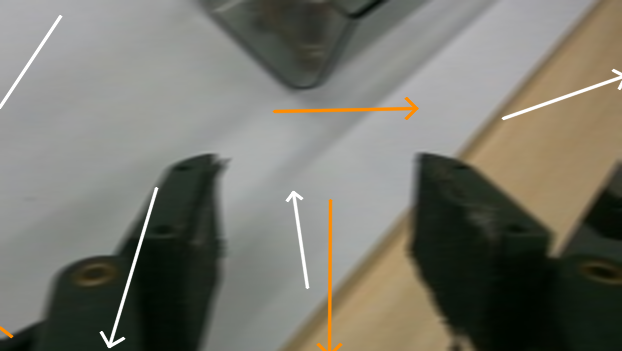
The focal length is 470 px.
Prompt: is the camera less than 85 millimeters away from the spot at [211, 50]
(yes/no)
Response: No.

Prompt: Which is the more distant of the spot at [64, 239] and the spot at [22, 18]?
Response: the spot at [22, 18]

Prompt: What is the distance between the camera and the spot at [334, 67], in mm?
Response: 148 millimeters from the camera.

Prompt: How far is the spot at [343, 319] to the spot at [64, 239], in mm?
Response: Approximately 88 millimeters.

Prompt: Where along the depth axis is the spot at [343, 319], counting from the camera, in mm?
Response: The depth is 154 millimeters.

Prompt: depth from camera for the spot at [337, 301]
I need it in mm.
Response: Roughly 153 millimeters.

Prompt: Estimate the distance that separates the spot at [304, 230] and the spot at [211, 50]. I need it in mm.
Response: Looks like 71 millimeters.

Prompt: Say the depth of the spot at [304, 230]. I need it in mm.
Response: It's 145 millimeters away.

